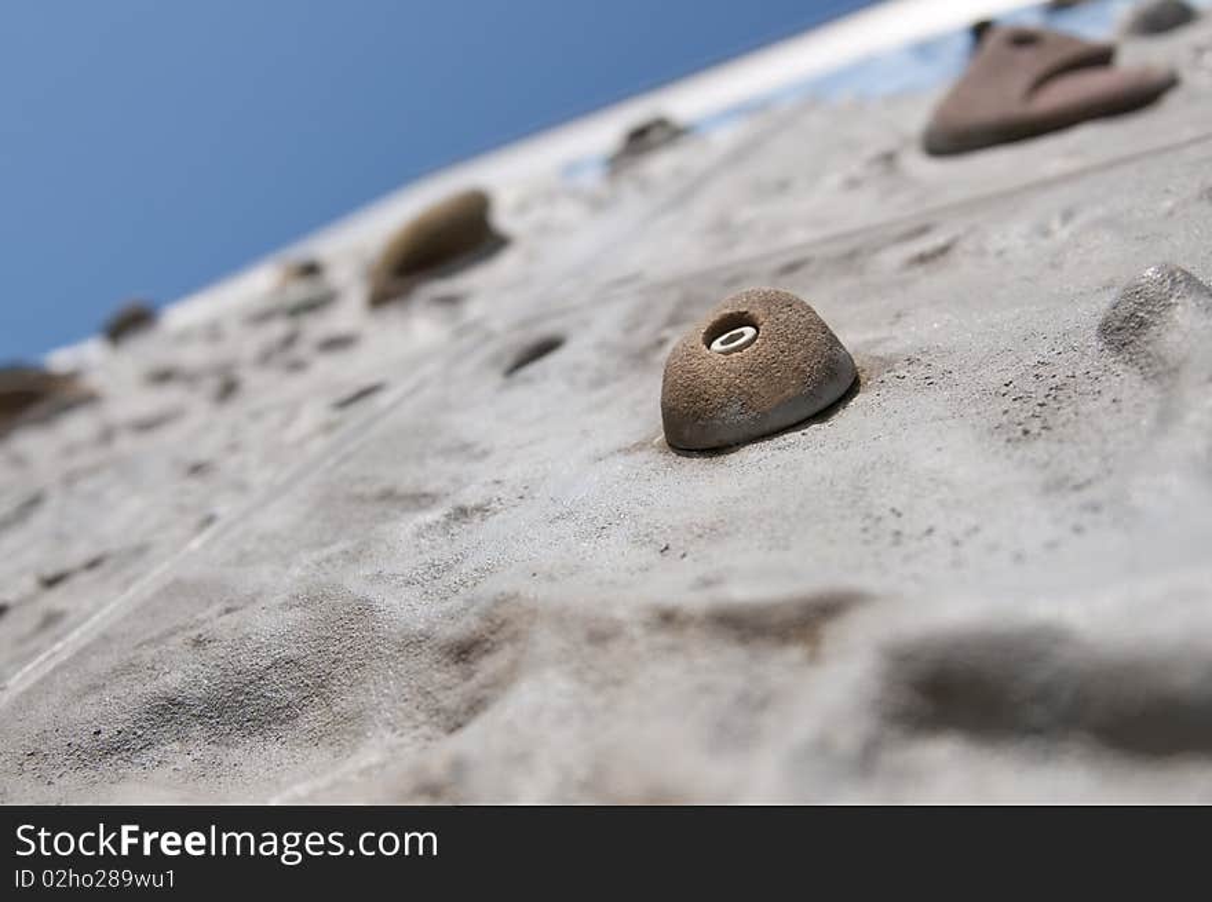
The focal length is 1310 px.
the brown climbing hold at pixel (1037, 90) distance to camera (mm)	912
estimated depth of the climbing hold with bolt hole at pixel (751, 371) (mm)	563
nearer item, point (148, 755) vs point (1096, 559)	point (1096, 559)
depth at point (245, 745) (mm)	509
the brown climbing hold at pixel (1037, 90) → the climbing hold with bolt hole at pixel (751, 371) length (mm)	474
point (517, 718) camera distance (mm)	463
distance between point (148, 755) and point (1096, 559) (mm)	365
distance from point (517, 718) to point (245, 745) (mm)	120
